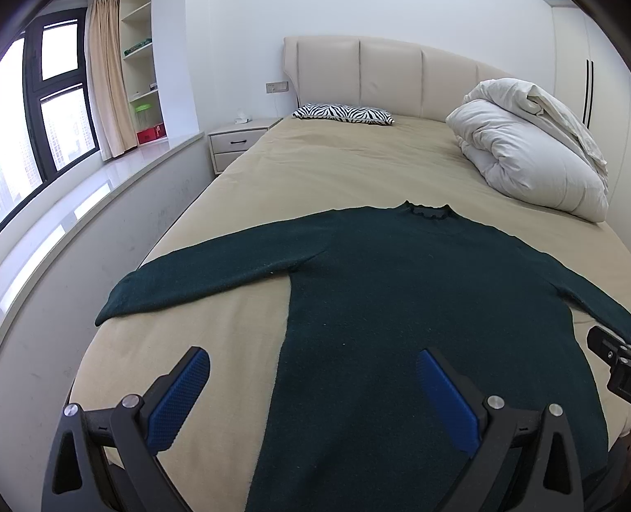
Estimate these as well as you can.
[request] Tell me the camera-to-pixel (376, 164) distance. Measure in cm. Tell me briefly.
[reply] Depth: 65.7 centimetres.
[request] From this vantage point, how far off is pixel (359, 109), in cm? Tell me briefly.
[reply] About 122.6 centimetres from the camera.
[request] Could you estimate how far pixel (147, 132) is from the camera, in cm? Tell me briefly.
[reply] That's 150.4 centimetres.
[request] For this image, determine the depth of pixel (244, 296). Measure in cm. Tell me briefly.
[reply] 29.4 centimetres.
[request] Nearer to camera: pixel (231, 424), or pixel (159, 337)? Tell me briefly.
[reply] Pixel (231, 424), it seems.
